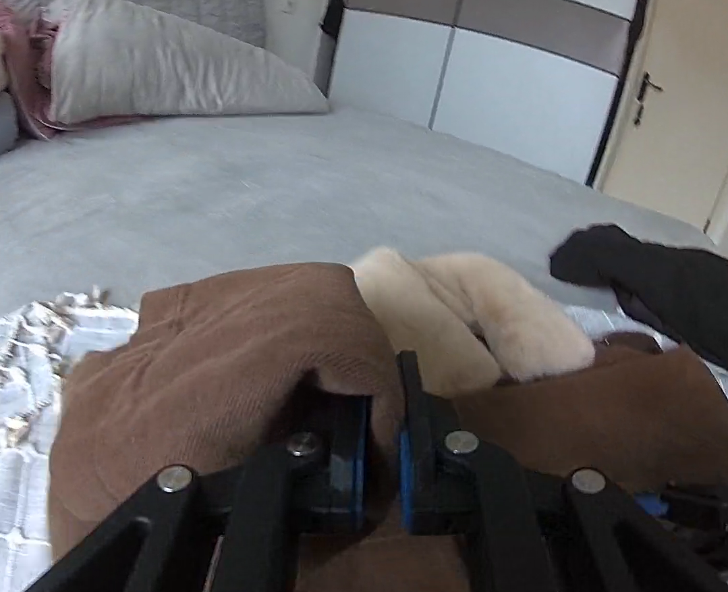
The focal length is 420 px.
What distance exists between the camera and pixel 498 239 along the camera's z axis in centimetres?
63.4

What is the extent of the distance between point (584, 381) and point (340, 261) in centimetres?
30.2

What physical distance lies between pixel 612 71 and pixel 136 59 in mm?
1861

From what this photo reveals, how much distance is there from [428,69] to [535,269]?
170.5 cm

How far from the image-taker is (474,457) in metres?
0.079

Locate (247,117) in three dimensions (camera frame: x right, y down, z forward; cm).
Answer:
(-32.9, -49.1, 104.6)

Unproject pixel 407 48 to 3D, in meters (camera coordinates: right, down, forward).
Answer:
(0.218, -1.277, 1.865)

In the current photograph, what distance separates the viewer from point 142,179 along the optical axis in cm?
56.8

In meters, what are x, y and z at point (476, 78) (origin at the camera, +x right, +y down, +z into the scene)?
(0.543, -1.049, 1.761)

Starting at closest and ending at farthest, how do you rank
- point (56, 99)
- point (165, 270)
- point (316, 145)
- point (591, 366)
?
point (591, 366) < point (165, 270) < point (56, 99) < point (316, 145)

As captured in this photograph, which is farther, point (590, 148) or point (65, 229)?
point (590, 148)

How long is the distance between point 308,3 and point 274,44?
0.351 metres

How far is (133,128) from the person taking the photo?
0.799 meters

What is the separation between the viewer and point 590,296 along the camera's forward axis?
1.645ft

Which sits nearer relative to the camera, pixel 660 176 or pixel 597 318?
pixel 597 318

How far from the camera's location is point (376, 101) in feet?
6.870

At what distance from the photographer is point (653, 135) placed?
5.692ft

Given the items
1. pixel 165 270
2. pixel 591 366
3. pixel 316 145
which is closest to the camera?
pixel 591 366

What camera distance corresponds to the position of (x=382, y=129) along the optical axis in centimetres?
115.3

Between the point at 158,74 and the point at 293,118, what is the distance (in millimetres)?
444

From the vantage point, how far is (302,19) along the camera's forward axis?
6.020 feet

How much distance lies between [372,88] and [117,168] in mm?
1808
